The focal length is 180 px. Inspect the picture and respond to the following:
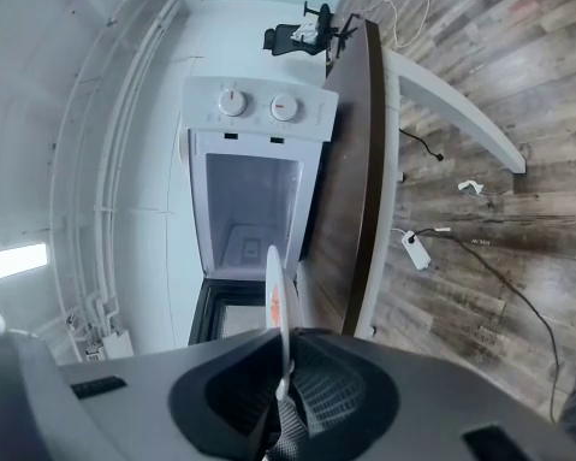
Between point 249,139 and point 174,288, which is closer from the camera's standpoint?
point 249,139

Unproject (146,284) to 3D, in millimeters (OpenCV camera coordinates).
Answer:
(-2059, 775, 2176)

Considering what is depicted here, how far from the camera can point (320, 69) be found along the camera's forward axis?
2.165 meters

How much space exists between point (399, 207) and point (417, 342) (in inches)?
31.46

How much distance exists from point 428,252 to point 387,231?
2.670 ft

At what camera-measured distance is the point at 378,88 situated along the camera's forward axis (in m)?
0.184

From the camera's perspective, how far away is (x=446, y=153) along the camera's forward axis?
2.255 feet

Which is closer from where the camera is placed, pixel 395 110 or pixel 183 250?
pixel 395 110

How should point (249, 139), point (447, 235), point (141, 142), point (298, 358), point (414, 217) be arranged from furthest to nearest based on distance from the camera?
point (141, 142)
point (414, 217)
point (447, 235)
point (249, 139)
point (298, 358)

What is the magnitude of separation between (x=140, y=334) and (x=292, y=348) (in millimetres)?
3549

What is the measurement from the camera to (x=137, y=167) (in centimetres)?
204.0

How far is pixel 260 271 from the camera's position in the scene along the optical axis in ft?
1.472

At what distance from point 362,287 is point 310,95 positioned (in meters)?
0.282

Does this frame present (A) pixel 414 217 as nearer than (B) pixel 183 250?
Yes

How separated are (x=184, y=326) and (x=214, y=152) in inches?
115.58

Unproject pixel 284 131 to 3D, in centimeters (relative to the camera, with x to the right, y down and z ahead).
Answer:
(-0.6, -15.2, 26.1)

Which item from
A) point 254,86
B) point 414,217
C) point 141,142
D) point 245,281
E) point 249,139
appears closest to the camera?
point 254,86

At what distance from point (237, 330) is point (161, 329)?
295.9 centimetres

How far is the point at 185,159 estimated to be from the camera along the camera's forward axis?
0.934 feet

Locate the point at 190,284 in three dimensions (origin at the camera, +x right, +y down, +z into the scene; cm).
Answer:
(-135.8, 75.0, 229.2)

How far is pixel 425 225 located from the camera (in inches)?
32.95

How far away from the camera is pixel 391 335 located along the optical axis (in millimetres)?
983

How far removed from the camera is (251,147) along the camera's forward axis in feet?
0.968
